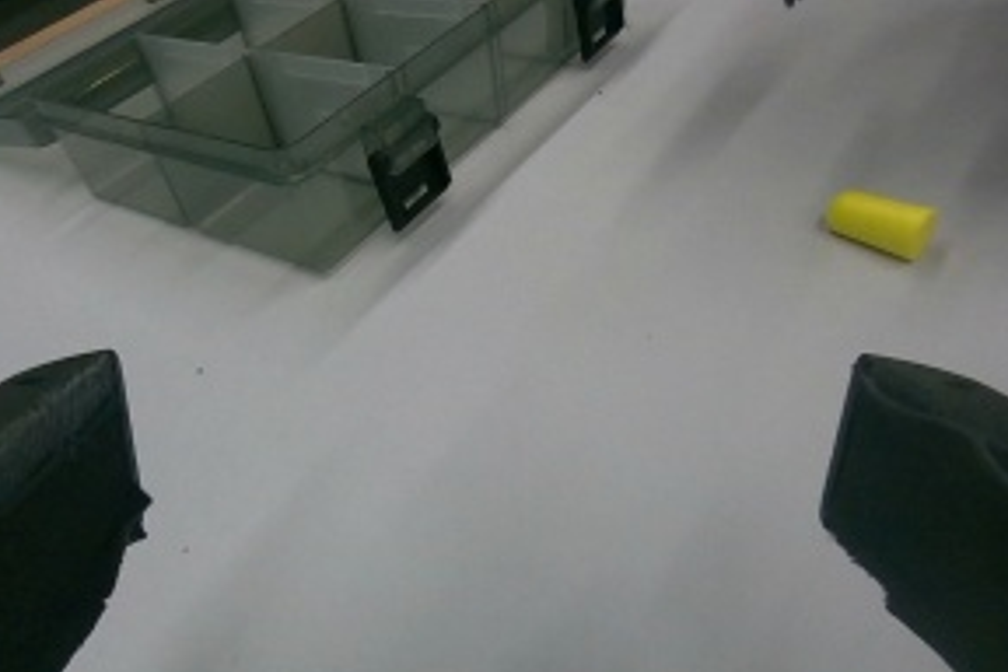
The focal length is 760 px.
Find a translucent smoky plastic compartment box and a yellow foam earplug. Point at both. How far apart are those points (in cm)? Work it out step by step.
Translucent smoky plastic compartment box: at (264, 117), depth: about 26.2 cm
Yellow foam earplug: at (890, 225), depth: about 18.6 cm
Gap in the image plane: about 18.0 cm
Depth gap = 26.2 - 18.6 = 7.6 cm
Distance = sqrt(gap in the image plane^2 + depth gap^2) = sqrt(18.0^2 + 7.6^2) = 19.5 cm
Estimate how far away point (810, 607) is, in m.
0.13
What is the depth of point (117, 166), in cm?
25.9
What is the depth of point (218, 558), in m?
0.16
